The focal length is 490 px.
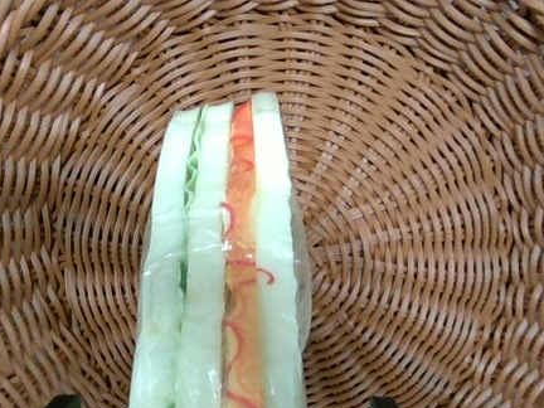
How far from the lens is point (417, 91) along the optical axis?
0.224 meters

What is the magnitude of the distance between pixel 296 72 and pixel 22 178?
0.131 meters

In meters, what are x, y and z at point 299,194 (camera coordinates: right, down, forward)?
(0.013, -0.004, 0.231)

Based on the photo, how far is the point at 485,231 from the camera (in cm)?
22.7

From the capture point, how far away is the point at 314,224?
22.9cm

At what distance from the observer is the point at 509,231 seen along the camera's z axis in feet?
0.754

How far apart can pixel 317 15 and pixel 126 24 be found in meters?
0.082

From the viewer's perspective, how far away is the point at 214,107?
0.678 feet

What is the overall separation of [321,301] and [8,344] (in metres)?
0.145

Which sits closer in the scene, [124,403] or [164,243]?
[164,243]

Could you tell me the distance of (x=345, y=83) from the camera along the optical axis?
0.224m

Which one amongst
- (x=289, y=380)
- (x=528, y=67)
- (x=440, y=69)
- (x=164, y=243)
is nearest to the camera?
(x=289, y=380)

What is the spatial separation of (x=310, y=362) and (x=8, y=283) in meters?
0.146

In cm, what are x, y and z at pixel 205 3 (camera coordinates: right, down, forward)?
(-2.8, -8.5, 21.5)

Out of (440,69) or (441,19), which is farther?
(440,69)

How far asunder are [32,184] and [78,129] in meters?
0.033

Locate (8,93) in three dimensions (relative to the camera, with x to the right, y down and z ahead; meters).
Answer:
(-0.105, -0.044, 0.197)

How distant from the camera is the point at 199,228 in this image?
166mm

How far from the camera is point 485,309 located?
0.764 ft

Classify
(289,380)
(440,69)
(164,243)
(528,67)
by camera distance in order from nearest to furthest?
1. (289,380)
2. (164,243)
3. (528,67)
4. (440,69)

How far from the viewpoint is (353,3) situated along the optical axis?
21.3 centimetres

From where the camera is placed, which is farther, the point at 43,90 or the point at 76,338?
the point at 76,338

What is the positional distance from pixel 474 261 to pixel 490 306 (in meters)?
0.025
